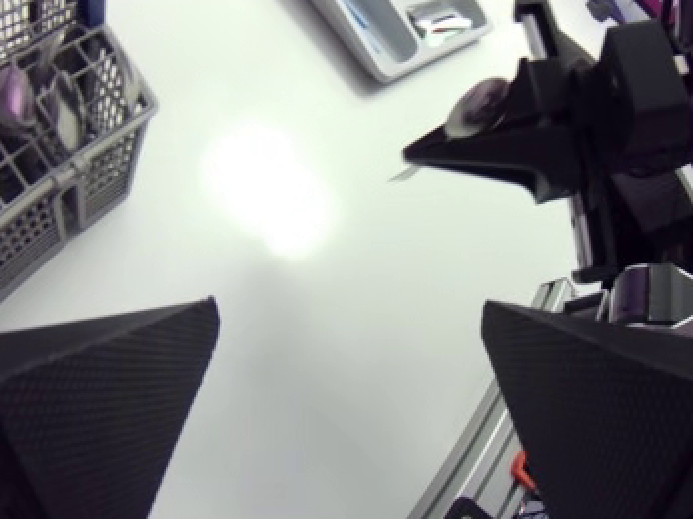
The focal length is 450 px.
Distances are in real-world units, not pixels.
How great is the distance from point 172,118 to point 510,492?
1.461ft

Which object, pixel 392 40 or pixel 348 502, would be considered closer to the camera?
pixel 348 502

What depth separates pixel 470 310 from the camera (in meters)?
0.44

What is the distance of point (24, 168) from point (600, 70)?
27.3 cm

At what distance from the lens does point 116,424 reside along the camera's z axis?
7.0cm

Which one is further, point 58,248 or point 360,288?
point 360,288

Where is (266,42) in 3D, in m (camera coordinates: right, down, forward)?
(-0.079, -0.208, 0.397)

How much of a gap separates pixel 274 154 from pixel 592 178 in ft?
0.85

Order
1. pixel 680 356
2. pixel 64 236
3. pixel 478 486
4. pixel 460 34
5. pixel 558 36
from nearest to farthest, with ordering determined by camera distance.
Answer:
pixel 680 356 → pixel 558 36 → pixel 64 236 → pixel 478 486 → pixel 460 34

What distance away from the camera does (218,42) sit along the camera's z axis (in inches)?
14.56

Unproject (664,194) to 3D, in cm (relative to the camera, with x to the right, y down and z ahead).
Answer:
(158.8, -27.3, 184.6)

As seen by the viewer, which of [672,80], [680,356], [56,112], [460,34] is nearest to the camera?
[680,356]

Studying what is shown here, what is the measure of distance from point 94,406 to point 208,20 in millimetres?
405

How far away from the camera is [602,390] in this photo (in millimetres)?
65

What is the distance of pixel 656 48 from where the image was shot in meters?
0.14

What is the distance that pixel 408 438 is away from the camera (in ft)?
1.21

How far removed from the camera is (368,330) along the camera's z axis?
0.38 metres

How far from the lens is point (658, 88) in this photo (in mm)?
137

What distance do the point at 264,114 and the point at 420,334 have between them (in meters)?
0.24

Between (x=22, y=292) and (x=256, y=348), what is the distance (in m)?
0.17

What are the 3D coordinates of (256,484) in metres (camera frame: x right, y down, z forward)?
(-0.064, 0.165, 0.297)

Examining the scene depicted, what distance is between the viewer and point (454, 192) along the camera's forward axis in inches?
18.56

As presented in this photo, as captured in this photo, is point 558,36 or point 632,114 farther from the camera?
point 558,36
